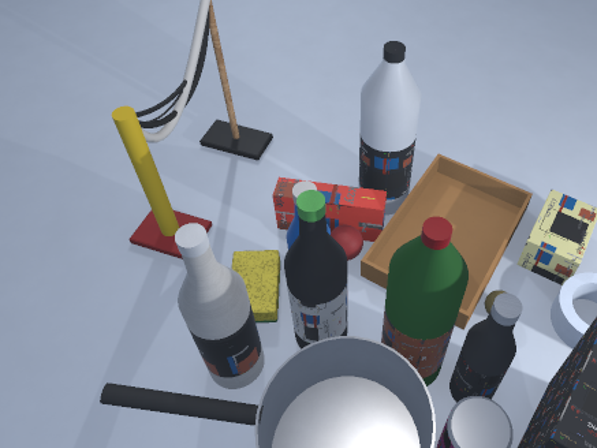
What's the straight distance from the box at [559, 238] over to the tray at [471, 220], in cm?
Estimated: 15.5 cm.
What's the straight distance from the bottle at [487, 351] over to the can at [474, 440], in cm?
Estimated: 9.6 cm.
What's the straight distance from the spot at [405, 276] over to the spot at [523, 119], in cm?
Estimated: 65.4 cm.
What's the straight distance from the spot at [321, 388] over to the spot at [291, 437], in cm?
Estimated: 7.2 cm.
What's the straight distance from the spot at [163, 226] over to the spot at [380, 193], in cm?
Estimated: 34.4 cm.
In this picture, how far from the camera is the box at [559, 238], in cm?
About 79.9 cm from the camera.
